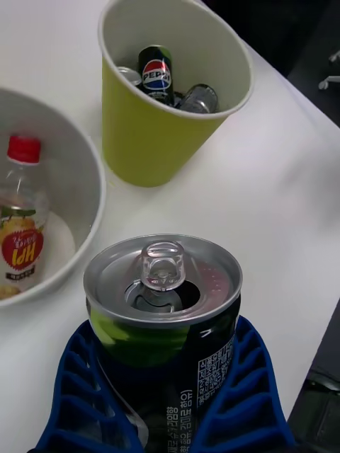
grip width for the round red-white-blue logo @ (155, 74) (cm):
4
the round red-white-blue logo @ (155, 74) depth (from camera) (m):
0.41
